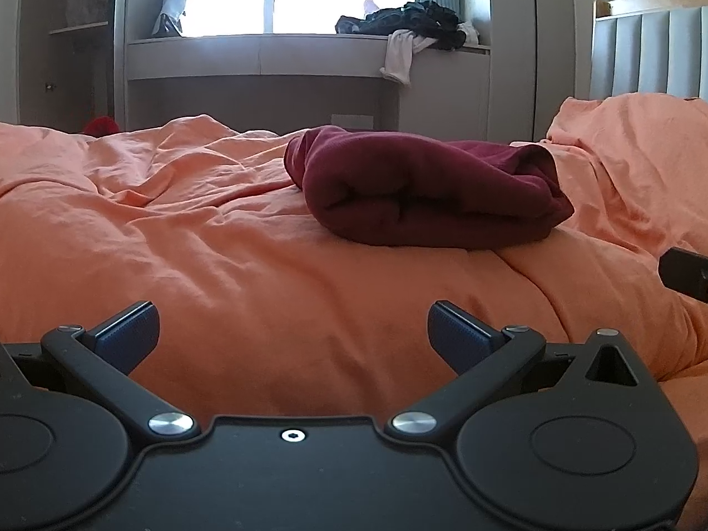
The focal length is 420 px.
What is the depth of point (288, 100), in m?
2.48
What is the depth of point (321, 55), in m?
1.89
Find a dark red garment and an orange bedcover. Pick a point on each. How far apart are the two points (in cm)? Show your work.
Dark red garment: pixel (428, 193), depth: about 27.8 cm
Orange bedcover: pixel (121, 221), depth: about 31.1 cm
Difference across the image: about 23.1 cm
Depth difference = 31.1 - 27.8 = 3.3 cm
Distance = sqrt(difference across the image^2 + depth difference^2) = sqrt(23.1^2 + 3.3^2) = 23.3 cm
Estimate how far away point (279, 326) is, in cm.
22.1
